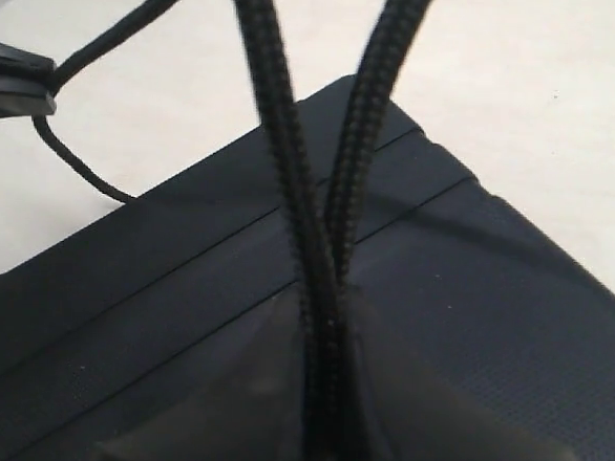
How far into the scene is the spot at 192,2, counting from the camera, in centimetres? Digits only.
46.6
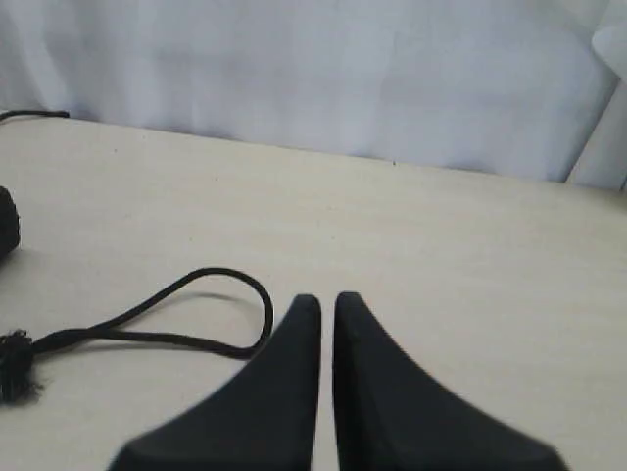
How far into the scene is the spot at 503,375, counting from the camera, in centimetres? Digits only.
36.5
